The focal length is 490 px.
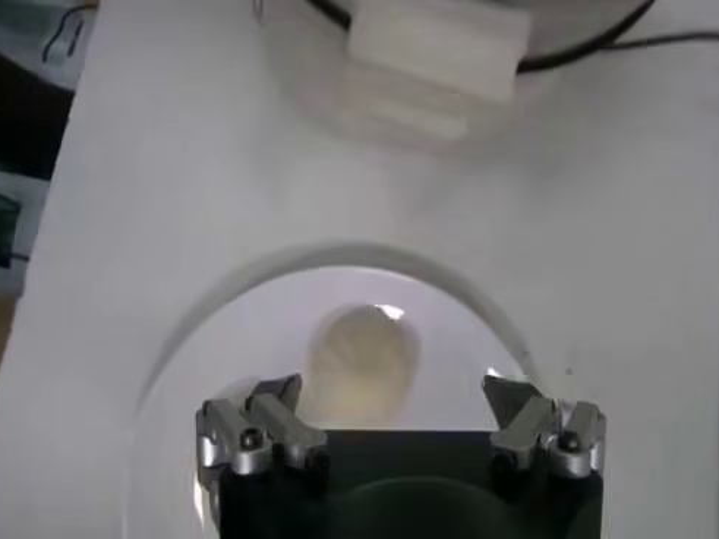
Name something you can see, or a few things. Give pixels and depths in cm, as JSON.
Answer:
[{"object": "baozi", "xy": [365, 363], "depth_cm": 38.3}]

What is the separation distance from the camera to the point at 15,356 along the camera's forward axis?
359mm

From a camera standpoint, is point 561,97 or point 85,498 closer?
point 85,498

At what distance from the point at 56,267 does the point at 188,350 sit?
123 millimetres

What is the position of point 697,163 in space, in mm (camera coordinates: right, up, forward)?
(327, 102, 458)

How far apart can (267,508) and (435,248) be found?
1.012 ft

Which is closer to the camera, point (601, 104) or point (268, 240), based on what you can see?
point (268, 240)

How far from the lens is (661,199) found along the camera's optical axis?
44.8cm

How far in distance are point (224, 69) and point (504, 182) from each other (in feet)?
0.85

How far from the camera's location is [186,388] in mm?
357

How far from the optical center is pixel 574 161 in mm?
441

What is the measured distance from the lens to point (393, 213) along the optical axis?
0.41 metres

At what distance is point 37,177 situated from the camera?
890 mm

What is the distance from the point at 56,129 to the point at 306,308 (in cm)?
75.9

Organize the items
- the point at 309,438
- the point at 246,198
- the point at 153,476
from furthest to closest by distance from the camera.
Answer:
the point at 246,198 → the point at 153,476 → the point at 309,438

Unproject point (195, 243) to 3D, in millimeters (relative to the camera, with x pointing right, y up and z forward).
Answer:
(-130, 20, 387)

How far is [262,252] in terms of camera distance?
393mm

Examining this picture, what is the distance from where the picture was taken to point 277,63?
418mm
